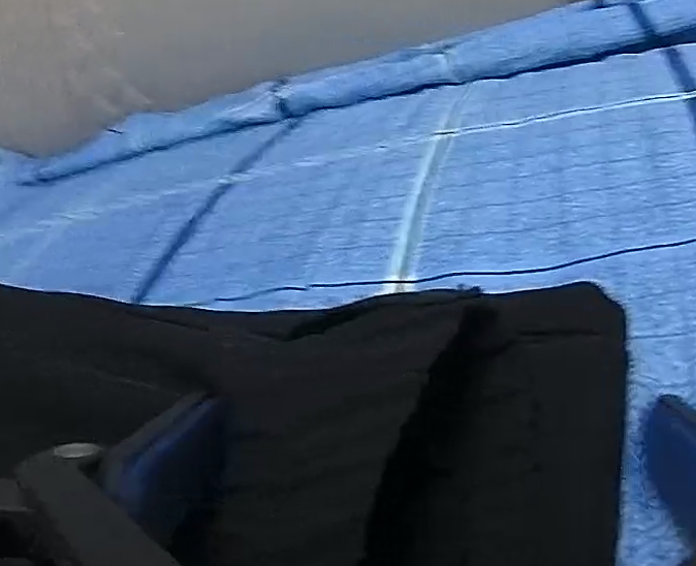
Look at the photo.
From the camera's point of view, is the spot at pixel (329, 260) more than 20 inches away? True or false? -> false
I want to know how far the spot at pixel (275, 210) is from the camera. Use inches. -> 12 inches
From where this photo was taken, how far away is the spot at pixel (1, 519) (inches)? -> 3 inches
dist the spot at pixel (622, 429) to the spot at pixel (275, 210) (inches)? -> 8 inches
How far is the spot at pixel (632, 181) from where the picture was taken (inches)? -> 9 inches
